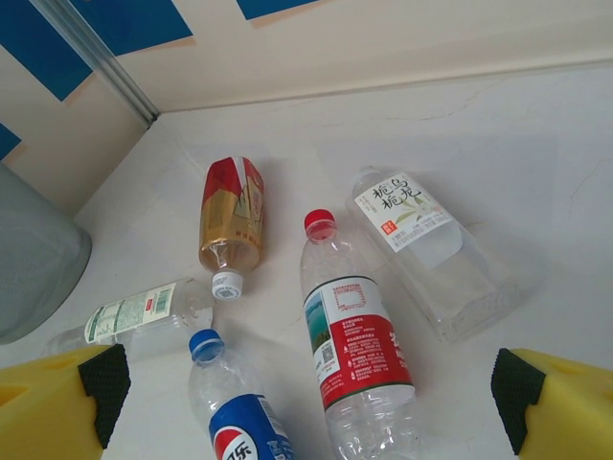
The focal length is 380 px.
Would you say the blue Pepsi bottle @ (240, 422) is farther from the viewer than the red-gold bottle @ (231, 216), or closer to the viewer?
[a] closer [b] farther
a
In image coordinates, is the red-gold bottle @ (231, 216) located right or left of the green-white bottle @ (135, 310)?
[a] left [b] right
b
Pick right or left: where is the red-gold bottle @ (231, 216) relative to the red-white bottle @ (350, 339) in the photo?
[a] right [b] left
b
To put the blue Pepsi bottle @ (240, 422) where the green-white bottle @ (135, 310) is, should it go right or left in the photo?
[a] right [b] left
b
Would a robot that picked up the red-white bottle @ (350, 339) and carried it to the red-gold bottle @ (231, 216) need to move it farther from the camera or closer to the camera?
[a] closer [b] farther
b
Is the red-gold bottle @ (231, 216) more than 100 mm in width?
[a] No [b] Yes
a
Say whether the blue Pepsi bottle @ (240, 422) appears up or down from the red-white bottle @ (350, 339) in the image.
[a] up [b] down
b
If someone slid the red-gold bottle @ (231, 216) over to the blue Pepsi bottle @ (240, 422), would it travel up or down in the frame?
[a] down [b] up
a
